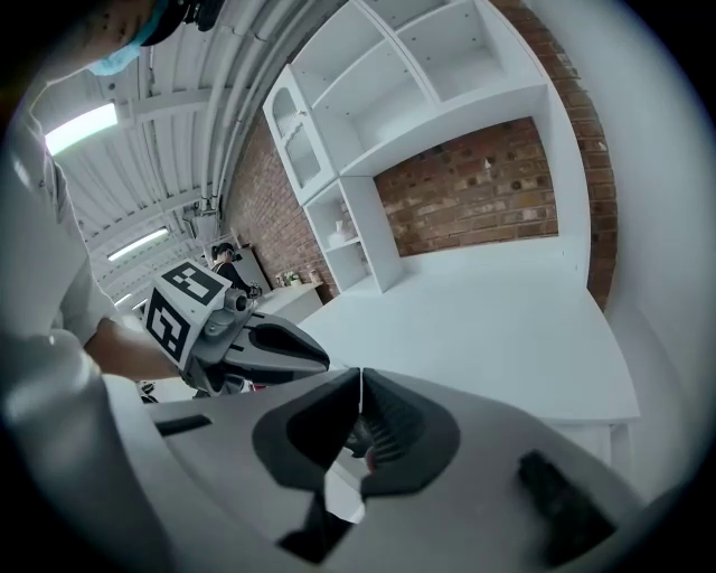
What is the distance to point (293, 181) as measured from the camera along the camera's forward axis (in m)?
0.734

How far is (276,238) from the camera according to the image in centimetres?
176.1

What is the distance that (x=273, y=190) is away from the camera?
141.5 centimetres

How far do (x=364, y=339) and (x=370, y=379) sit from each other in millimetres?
412

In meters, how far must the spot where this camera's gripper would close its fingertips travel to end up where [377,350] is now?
0.345

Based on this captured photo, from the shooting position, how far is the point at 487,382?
0.746 feet

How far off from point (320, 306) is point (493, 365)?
1.419 metres

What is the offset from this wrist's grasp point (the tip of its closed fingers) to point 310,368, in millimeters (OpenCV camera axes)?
(-43, 33, 49)

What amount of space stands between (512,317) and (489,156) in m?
0.616

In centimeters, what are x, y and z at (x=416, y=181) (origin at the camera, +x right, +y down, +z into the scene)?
(26.4, -47.8, 70.5)

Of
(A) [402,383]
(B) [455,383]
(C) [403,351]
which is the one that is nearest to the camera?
(A) [402,383]

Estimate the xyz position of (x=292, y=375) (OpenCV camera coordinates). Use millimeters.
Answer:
(-67, 91, 148)

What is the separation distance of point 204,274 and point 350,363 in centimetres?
38.0

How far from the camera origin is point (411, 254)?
2.973ft

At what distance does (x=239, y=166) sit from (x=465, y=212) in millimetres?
2536

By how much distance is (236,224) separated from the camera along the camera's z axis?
97.21 inches

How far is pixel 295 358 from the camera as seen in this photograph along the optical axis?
6.17 inches

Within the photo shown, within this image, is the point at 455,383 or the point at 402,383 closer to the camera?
the point at 402,383

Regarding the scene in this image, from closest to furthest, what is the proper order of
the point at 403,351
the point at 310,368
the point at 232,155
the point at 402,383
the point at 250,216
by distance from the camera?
the point at 402,383 < the point at 310,368 < the point at 403,351 < the point at 232,155 < the point at 250,216

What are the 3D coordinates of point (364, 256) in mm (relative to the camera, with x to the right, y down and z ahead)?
(22, -166, 1047)

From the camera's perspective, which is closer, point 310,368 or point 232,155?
point 310,368

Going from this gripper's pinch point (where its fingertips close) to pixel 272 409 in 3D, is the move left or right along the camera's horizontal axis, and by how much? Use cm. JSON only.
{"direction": "left", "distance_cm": 2.9}

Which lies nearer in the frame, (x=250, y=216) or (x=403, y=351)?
(x=403, y=351)

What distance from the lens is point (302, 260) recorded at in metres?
1.610

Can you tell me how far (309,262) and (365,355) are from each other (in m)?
1.293

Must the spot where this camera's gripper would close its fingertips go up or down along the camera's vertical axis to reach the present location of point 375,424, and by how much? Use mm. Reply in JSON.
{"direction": "down", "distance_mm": 32}

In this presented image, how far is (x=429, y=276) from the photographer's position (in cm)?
71.2
